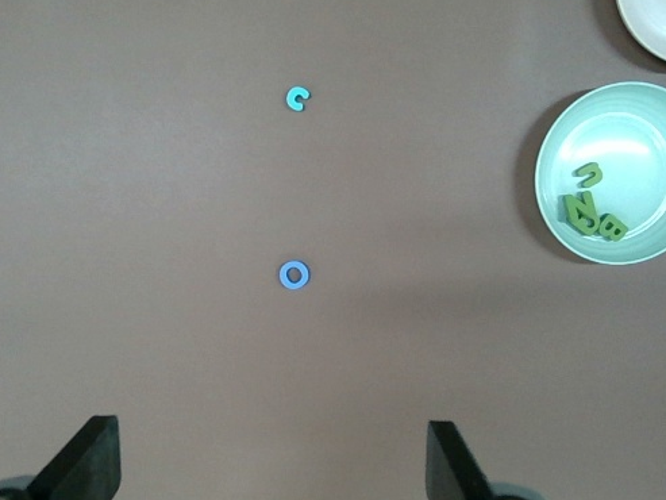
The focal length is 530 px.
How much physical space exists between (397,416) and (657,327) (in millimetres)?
326

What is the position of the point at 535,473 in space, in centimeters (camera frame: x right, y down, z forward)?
(24.9, 27.5, 65.4)

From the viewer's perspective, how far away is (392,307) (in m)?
0.616

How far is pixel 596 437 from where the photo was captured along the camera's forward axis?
2.139 ft

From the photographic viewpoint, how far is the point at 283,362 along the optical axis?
61.7 cm

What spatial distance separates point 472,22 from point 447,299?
1.017ft

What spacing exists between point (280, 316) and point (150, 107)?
0.910ft

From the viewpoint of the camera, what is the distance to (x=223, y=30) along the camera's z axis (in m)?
0.562

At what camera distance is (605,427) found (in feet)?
2.137

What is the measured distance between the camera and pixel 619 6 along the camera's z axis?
564 millimetres

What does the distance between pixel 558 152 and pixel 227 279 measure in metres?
0.400

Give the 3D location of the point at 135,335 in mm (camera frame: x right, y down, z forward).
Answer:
(-231, 100, 602)

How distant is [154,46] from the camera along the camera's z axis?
560 mm

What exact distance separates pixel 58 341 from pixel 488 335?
0.506 m

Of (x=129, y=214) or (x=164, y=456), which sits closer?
(x=129, y=214)

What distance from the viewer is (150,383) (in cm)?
61.1

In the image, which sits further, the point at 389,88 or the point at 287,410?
the point at 287,410

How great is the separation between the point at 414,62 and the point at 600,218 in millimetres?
276

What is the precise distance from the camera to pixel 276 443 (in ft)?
2.067

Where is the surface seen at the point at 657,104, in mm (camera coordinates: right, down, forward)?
(353, -159, 584)

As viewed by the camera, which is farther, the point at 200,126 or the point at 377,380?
the point at 377,380
